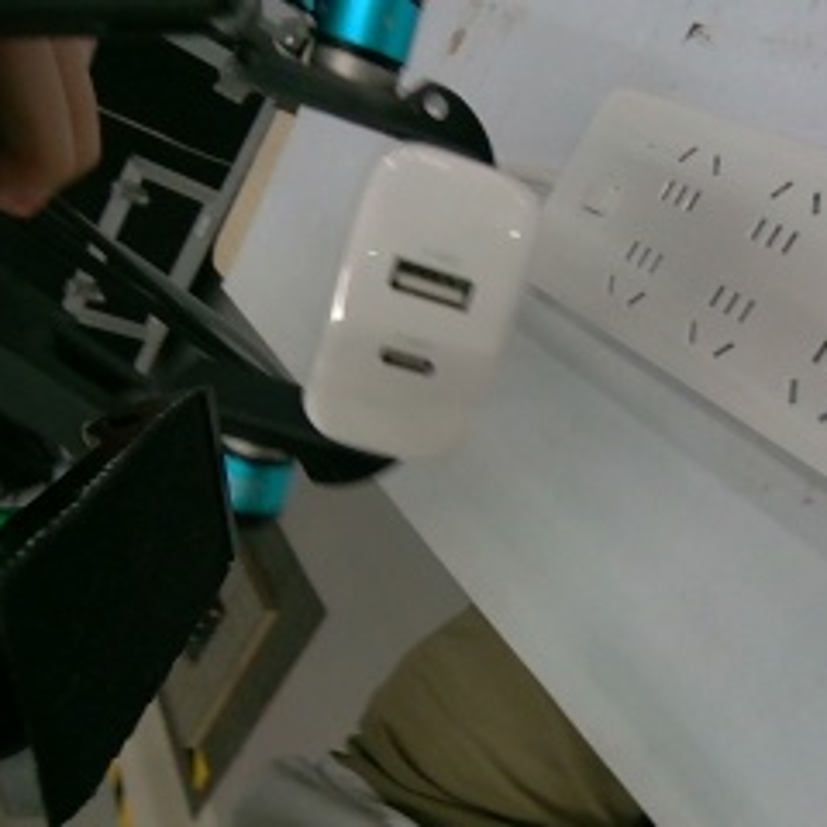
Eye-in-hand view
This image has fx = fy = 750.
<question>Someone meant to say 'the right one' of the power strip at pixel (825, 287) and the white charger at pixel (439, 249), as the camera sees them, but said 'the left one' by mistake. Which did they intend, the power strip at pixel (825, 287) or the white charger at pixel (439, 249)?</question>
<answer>the power strip</answer>
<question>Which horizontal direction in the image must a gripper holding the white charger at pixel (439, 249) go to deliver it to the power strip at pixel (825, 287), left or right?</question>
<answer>right</answer>
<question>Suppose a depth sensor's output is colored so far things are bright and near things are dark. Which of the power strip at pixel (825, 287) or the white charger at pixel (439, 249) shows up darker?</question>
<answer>the white charger</answer>
